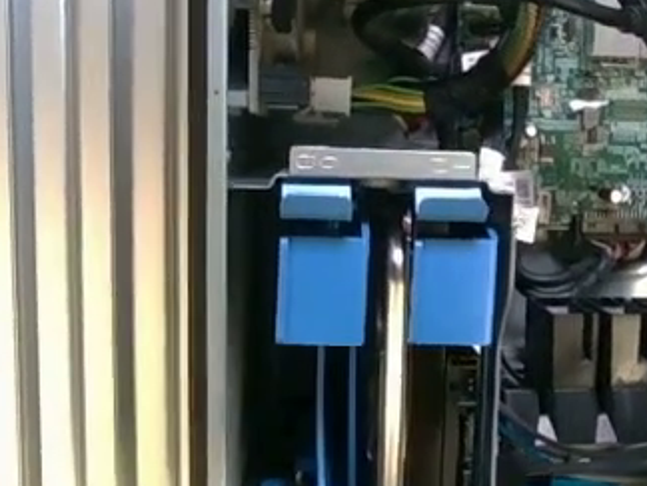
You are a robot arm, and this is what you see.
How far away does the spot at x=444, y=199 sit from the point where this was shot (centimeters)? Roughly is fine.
approx. 18 cm
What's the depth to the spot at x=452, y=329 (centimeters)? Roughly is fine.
approx. 19 cm
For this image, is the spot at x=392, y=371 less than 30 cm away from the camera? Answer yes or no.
yes
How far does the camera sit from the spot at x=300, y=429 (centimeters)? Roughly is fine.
approx. 24 cm
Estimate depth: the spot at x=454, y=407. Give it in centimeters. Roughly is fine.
approx. 20 cm
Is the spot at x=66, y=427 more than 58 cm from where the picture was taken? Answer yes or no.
no
